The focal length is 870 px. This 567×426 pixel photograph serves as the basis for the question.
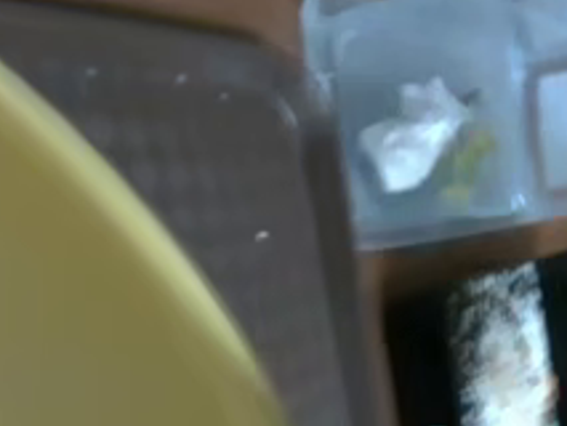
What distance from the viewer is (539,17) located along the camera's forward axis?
532 mm

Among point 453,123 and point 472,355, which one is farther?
point 472,355

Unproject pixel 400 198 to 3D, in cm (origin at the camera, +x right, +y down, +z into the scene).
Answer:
(6.6, -0.8, 48.1)

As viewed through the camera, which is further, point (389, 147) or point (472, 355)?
point (472, 355)

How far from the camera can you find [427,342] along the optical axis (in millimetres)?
469

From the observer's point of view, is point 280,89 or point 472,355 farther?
point 472,355

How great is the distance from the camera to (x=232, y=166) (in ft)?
1.293

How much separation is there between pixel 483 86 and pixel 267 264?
27.3 centimetres

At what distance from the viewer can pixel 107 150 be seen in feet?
1.103

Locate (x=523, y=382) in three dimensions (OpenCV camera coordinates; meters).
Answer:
(0.181, 0.127, 0.630)

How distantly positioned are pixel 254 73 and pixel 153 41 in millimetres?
64

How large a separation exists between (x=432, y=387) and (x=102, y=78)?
0.242 meters

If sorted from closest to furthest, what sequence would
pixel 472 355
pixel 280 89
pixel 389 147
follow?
pixel 280 89 < pixel 389 147 < pixel 472 355

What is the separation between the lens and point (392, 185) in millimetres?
473

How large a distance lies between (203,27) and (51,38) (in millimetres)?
88

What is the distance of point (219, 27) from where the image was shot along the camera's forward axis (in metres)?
0.404

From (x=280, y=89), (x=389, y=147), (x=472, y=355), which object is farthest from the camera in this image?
(x=472, y=355)

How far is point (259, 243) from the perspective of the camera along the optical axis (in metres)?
0.401

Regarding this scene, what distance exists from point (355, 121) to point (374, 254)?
7.4 cm

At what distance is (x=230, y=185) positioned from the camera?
1.281ft

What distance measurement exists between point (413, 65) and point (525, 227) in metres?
0.241

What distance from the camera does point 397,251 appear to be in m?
0.504

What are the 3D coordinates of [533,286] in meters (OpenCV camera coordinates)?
(0.201, 0.058, 0.673)
